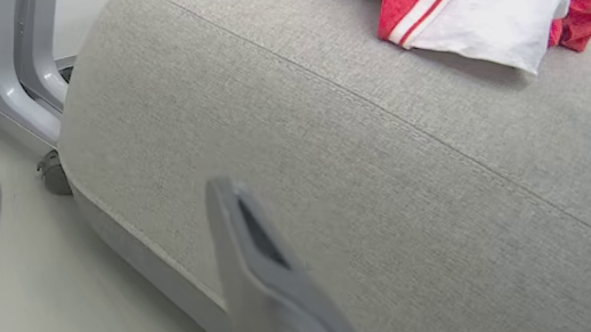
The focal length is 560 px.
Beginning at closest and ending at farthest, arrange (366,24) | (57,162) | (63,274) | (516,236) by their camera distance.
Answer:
(516,236)
(366,24)
(63,274)
(57,162)

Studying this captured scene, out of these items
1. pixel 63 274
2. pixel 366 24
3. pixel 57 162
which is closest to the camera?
pixel 366 24

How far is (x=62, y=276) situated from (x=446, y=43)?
44.4 centimetres

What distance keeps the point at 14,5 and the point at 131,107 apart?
0.316 meters

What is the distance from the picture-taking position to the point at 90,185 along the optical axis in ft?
1.750

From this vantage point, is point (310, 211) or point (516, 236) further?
point (310, 211)

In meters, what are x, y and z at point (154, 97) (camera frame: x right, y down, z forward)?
(-0.114, -0.057, 0.455)

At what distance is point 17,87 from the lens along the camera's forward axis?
700mm

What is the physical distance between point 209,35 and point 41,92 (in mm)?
417

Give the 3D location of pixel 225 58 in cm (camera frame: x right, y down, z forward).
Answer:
(-5.3, -8.2, 43.2)

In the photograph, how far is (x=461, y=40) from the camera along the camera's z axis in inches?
16.83

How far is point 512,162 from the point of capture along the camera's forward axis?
38.9 centimetres

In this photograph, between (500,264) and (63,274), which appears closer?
(500,264)

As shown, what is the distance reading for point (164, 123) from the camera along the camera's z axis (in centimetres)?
45.7

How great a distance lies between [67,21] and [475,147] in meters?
0.615

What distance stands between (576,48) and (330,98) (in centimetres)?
23.1

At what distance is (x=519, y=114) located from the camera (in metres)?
0.416

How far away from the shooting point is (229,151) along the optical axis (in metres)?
0.435

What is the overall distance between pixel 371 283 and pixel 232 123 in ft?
0.485

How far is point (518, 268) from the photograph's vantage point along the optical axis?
0.375 metres

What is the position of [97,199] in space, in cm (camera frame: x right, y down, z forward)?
(-19.4, 3.4, 53.5)

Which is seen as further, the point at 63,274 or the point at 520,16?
the point at 63,274

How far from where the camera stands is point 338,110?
407mm
